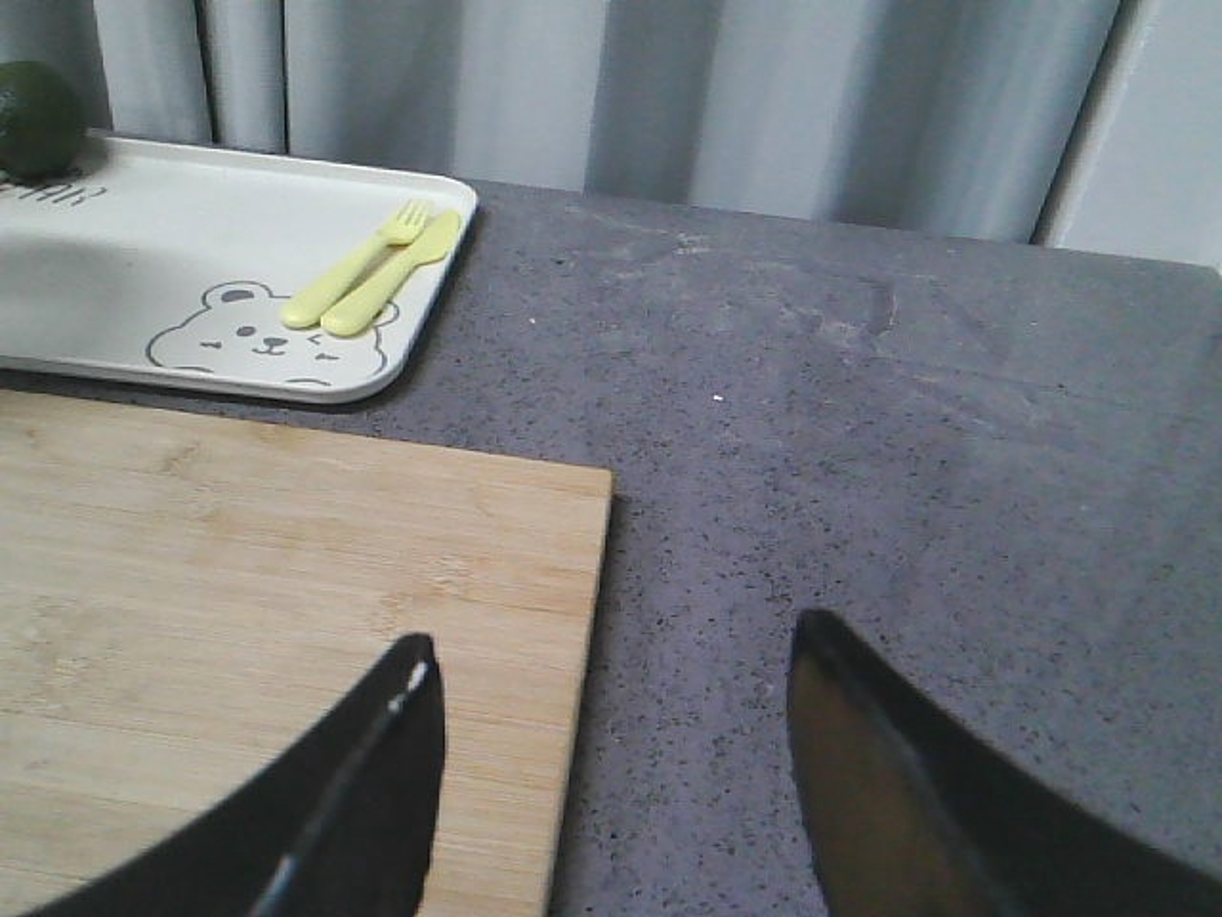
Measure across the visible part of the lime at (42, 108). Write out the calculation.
Actual span ≈ 6.9 cm
Edge pixels: (42, 63), (42, 176)
Span in the image = 176 - 63 = 113 px
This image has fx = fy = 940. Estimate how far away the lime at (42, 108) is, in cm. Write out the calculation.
Depth = focal length · actual span / span in the image = 940 · 6.9 / 113 = 57.4 cm
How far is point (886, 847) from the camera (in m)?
0.079
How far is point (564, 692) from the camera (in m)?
0.305
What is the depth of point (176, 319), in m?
0.486
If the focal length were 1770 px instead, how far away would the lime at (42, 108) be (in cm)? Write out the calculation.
Depth = focal length · actual span / span in the image = 1770 · 6.9 / 113 = 108.1 cm
